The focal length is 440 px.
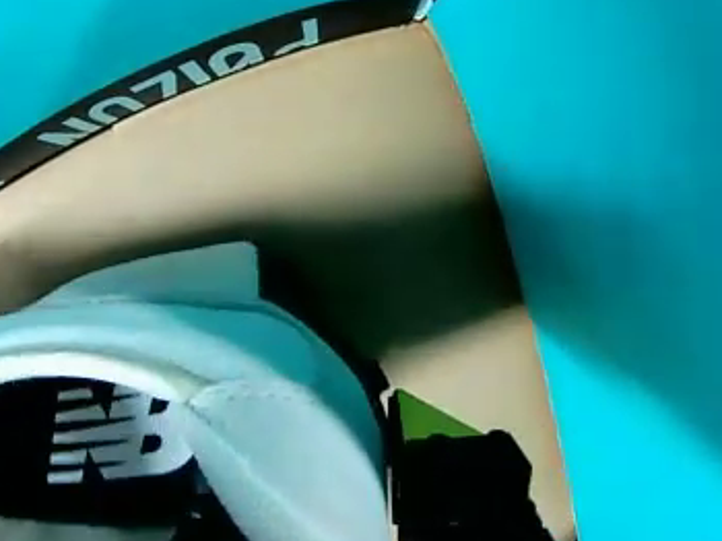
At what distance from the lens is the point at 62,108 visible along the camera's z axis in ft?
0.375

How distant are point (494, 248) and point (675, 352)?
91mm

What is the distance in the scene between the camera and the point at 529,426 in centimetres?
16.9

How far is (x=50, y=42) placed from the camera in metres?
0.079

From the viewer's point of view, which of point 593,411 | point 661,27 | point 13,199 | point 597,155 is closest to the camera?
point 661,27

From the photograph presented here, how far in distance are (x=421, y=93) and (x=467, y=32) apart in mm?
36

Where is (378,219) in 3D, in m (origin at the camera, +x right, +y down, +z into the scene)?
(0.007, -0.019, 0.160)

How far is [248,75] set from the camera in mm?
153

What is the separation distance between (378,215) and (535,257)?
0.059 m

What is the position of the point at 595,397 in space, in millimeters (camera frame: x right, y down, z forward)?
(78, 44, 126)

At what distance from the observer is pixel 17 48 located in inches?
2.88

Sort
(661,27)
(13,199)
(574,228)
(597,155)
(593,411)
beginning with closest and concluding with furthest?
(661,27) < (597,155) < (574,228) < (593,411) < (13,199)

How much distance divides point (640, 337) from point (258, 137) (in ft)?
0.470

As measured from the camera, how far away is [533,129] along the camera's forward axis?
11.0 cm

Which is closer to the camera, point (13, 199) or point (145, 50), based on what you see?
point (145, 50)

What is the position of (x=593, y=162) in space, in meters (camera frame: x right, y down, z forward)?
(0.054, -0.024, 0.088)

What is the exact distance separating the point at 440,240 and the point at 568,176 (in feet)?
0.214

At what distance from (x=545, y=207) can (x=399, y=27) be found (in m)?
0.093

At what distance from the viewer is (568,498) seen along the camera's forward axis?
0.175 meters

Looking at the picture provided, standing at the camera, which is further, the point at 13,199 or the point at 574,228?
the point at 13,199

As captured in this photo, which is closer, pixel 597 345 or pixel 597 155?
pixel 597 155

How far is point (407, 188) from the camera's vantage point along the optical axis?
15.9 cm

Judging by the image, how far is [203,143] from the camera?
0.155 m
